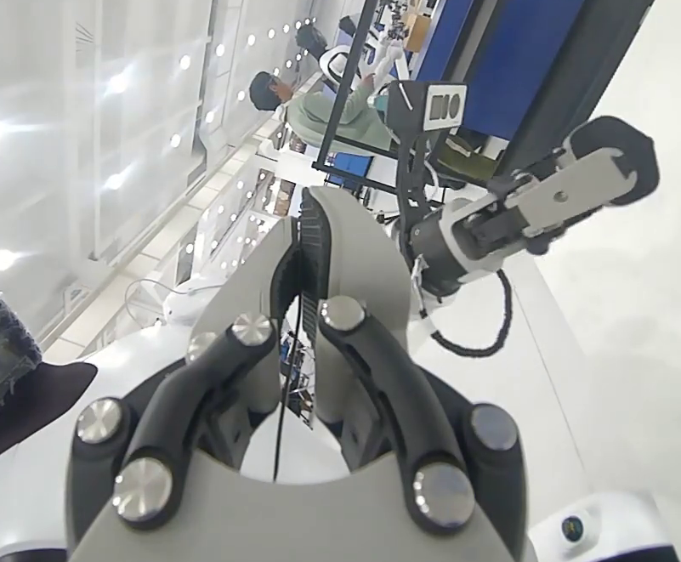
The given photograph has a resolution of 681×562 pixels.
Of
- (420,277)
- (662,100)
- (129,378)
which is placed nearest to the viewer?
(420,277)

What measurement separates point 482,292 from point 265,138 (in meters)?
4.64

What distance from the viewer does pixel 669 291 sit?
0.45 m

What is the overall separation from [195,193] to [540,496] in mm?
5414

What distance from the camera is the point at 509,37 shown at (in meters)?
1.47

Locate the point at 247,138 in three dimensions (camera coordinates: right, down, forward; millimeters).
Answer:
(-1408, -2249, 6069)

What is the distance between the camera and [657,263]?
1.562 ft

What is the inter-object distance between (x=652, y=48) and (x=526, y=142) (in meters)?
1.04

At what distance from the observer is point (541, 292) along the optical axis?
1954mm

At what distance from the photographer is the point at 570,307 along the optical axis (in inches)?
23.58

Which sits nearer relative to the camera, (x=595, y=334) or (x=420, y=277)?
(x=420, y=277)

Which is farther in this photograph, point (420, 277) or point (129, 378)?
point (129, 378)

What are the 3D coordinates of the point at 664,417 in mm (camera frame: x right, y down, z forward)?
(303, 126, 423)

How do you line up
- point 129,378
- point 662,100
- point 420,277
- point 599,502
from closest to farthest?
point 420,277 < point 129,378 < point 662,100 < point 599,502

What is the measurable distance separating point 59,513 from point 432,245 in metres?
0.39

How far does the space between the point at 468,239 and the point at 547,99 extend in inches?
59.41

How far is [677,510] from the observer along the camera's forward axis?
0.38m

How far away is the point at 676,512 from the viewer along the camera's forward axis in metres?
0.39

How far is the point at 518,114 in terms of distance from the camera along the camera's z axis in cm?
163.6

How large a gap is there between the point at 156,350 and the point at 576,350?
1561 millimetres

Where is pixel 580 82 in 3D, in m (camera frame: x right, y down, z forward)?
(0.782, -0.638, 1.303)

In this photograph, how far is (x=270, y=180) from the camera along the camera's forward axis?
611.5 cm
